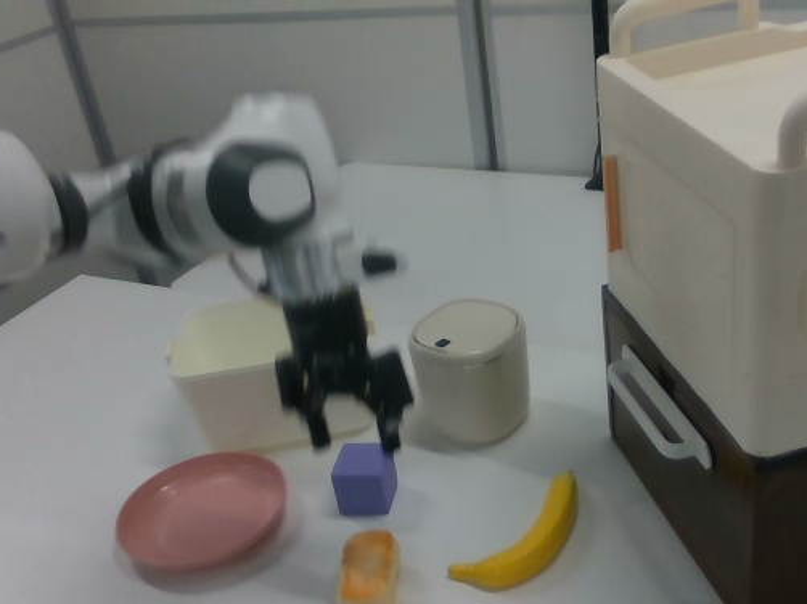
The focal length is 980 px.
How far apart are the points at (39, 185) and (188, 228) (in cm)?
17.7
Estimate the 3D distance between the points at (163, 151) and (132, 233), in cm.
7.3
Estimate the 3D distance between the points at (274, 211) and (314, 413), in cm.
25.0
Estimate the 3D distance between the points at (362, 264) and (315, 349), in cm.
8.9
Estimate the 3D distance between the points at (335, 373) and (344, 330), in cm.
4.5
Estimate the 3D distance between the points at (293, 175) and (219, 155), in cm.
6.5
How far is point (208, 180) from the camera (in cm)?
76.0
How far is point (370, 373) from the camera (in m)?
0.921
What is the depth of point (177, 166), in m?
0.779
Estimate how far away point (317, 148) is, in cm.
85.1
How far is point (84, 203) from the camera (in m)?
0.783
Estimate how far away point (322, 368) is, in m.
0.931
